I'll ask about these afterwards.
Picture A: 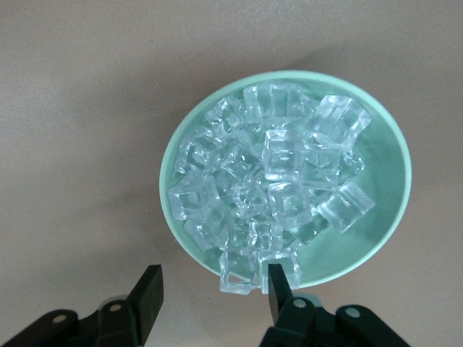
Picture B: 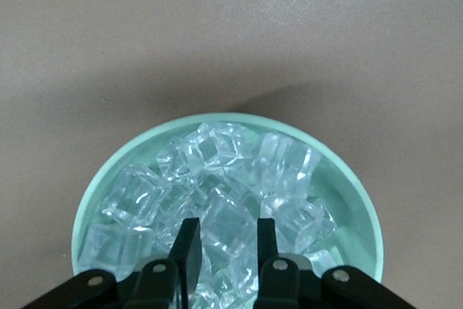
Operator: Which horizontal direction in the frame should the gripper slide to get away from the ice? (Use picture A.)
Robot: left
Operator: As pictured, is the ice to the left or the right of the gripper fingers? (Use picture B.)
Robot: left
